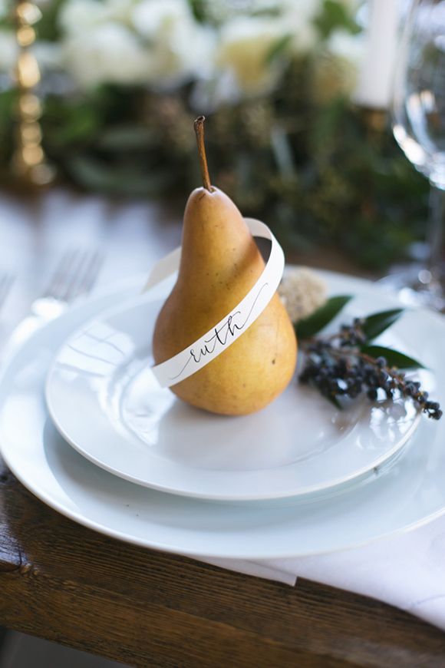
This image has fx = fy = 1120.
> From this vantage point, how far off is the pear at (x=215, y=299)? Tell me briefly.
About 549 mm from the camera.
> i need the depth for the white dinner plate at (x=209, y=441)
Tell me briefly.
Looks like 557 mm.
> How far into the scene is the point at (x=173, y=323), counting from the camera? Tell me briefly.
About 557 mm.
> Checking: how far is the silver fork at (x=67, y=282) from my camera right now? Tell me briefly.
Roughly 758 mm from the viewpoint.
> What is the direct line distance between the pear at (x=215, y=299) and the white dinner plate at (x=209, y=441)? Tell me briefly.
Around 71 mm, point to point.
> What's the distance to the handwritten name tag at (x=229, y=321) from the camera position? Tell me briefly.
Approximately 530 mm.
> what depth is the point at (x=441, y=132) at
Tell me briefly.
Depth: 711 mm.
